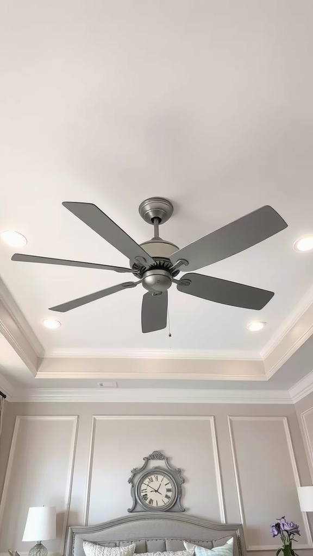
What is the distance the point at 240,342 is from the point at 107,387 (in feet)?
4.85

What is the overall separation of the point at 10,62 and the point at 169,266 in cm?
102

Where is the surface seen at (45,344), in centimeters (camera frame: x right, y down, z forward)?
(-108, 65, 362)

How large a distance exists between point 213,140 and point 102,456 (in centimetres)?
325

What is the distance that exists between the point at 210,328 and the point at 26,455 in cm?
223

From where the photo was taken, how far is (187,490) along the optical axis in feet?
11.8

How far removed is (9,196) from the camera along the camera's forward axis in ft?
6.48

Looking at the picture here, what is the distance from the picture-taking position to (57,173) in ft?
6.04

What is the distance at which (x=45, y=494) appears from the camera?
353 cm

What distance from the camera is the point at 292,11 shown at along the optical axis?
1264 mm

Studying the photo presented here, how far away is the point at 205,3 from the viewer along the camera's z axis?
49.1 inches

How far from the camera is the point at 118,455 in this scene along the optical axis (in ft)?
12.2

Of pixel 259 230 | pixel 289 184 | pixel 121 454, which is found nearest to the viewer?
pixel 259 230

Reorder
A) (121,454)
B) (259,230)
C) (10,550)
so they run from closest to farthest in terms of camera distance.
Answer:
(259,230) → (10,550) → (121,454)

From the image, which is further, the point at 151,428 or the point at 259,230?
the point at 151,428

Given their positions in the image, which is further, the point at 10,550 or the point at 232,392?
the point at 232,392

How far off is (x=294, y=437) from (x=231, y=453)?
2.38ft

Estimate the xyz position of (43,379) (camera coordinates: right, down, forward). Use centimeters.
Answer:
(-112, 100, 367)

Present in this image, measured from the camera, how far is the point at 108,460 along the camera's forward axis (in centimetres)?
370

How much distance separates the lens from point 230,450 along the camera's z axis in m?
3.83

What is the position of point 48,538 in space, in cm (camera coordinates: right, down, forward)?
(-90, 216, 308)

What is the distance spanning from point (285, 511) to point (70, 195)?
11.7ft
